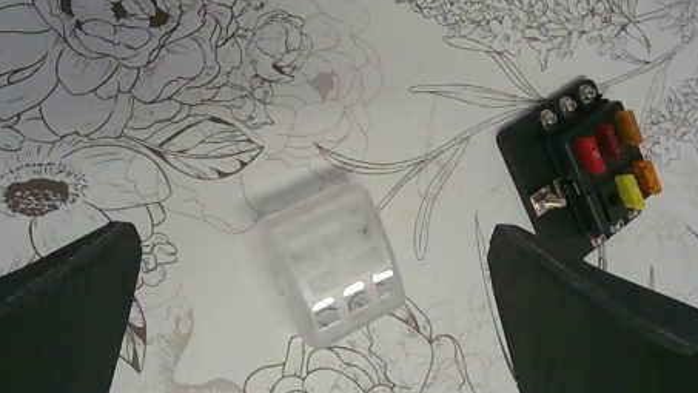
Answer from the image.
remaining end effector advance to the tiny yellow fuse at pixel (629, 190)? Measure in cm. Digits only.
10.4
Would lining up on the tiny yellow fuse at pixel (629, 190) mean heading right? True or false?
True.
